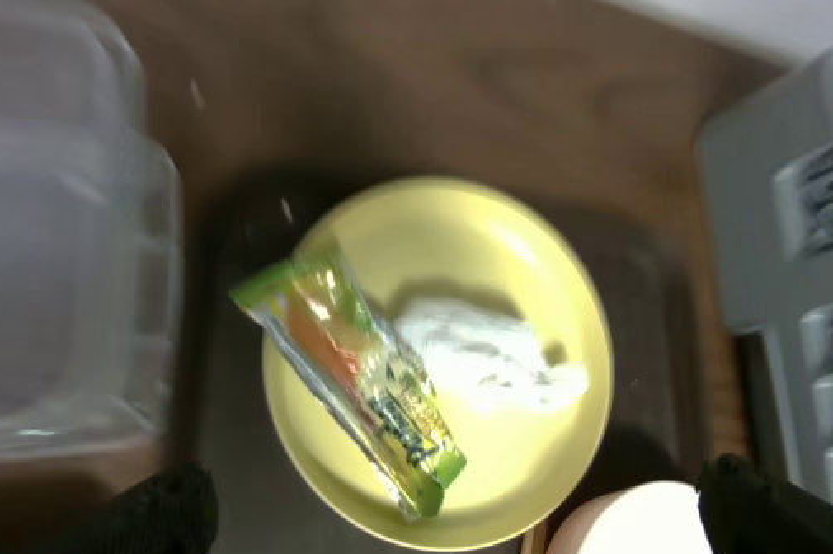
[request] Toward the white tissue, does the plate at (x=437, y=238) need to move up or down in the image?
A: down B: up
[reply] A
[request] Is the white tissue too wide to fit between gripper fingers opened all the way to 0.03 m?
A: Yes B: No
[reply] A
